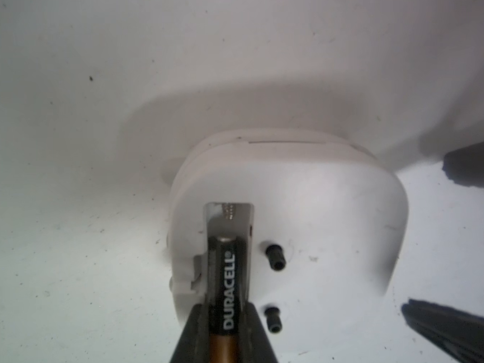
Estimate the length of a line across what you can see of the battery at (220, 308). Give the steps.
Actual size ≈ 1.1 cm
Opposite edges: (210, 308), (239, 309)
Size in pixels = √((239 − 210)² + (309 − 308)²) = 29 px
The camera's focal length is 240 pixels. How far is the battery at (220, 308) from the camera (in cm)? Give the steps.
Depth = focal length × actual size ÷ size in pixels = 240 × 1.1 ÷ 29 = 9.1 cm
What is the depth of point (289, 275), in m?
0.093
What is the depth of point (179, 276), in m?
0.096
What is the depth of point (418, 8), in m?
0.092
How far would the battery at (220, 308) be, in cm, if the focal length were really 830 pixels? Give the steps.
Depth = focal length × actual size ÷ size in pixels = 830 × 1.1 ÷ 29 = 31.5 cm
